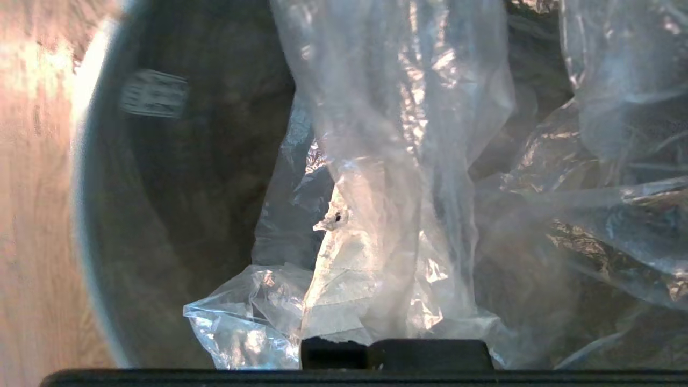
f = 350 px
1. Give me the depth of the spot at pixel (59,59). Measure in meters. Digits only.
0.486
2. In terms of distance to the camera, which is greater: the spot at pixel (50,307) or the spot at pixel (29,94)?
spot at pixel (50,307)
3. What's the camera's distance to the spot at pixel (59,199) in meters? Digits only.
0.537
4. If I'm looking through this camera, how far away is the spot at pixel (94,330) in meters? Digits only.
0.575
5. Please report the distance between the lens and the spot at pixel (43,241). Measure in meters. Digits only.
0.565
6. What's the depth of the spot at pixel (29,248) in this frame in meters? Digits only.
0.576
